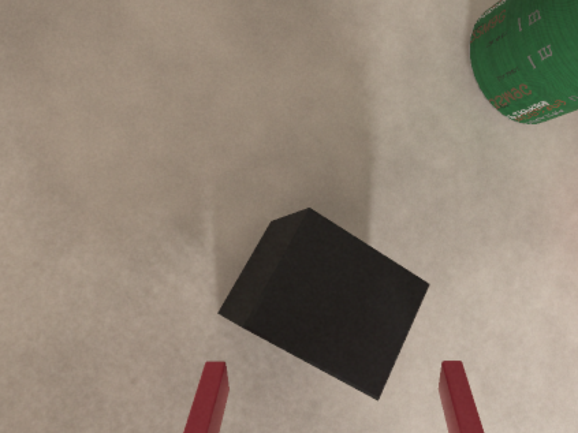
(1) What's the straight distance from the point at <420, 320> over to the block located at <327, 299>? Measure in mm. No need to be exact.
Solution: In the real scene, the point at <420, 320> and the block located at <327, 299> are separated by 83 millimetres, point to point.
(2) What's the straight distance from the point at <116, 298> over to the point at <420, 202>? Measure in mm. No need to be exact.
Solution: In the real scene, the point at <116, 298> and the point at <420, 202> are separated by 133 millimetres, point to point.
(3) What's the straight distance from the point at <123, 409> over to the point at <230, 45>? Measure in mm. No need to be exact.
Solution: In the real scene, the point at <123, 409> and the point at <230, 45> are separated by 144 millimetres, point to point.
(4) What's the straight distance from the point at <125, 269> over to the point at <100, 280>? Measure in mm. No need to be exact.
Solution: In the real scene, the point at <125, 269> and the point at <100, 280> are separated by 9 millimetres, point to point.
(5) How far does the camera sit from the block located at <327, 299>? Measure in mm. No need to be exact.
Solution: The block located at <327, 299> appears at a camera distance of 151 millimetres.
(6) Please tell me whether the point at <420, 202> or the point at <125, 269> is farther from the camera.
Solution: From the camera's viewpoint, the farther of the point at <420, 202> and the point at <125, 269> is the point at <420, 202>.
